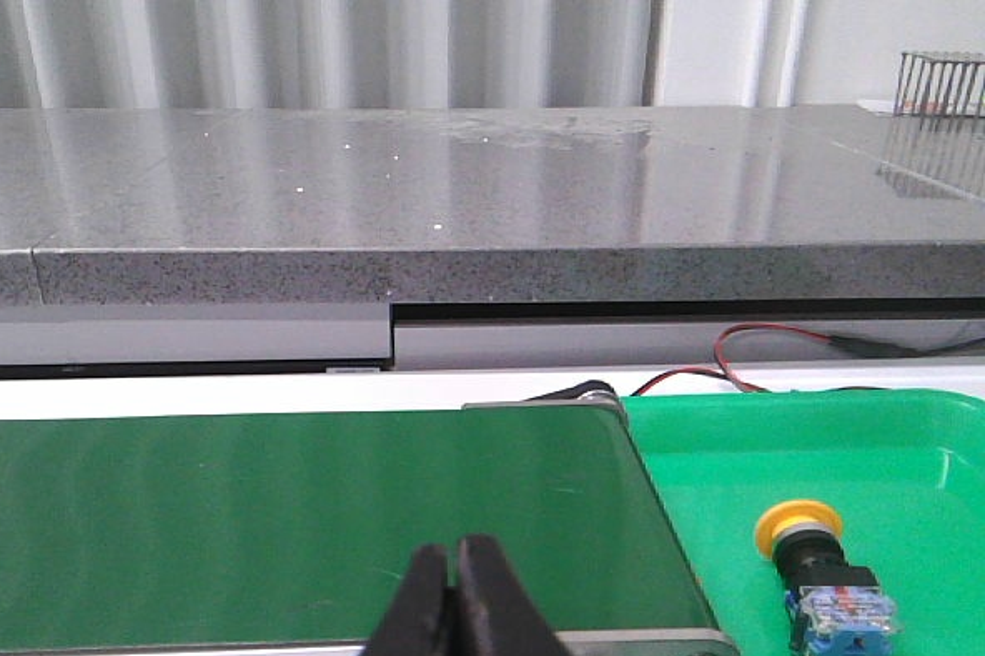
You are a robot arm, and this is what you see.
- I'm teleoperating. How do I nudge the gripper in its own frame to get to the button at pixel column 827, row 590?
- 5.8 inches right, then 4.9 inches down, then 7.2 inches forward
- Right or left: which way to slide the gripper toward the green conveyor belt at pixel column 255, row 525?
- left
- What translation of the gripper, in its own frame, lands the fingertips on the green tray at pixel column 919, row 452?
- 10.5 inches right, then 5.3 inches down, then 13.2 inches forward
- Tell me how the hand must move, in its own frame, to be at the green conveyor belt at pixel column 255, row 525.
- 3.0 inches left, then 3.5 inches down, then 6.9 inches forward
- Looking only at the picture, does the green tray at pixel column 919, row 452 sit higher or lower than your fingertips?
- higher
